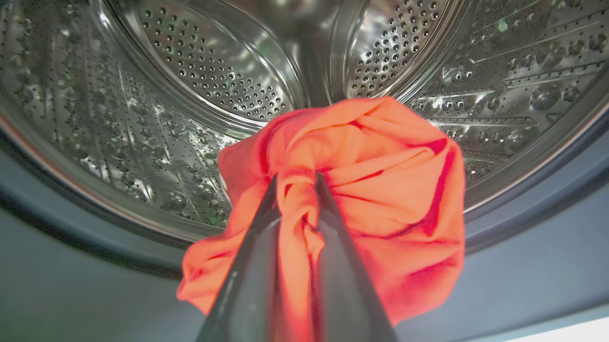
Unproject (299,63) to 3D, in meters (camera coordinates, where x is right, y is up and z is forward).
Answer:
(-0.006, 0.169, 0.390)

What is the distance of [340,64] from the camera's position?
1.296 ft

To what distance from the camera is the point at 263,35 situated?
36.1 cm

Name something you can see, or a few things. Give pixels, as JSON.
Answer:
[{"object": "steel drum", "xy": [190, 85]}]

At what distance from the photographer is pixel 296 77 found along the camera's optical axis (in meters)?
0.408

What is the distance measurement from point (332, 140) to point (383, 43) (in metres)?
0.352

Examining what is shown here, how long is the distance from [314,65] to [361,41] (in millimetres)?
84

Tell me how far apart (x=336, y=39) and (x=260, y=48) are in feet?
0.398

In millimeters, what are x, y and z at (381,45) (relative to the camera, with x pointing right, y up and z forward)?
(127, 194, 377)

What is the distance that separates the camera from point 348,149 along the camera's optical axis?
4.01 inches

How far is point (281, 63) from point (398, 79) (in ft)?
0.685

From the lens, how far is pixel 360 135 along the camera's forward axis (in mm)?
104

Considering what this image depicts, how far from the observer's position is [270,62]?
393mm

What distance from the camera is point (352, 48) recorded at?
380 millimetres

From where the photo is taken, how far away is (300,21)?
0.343 metres
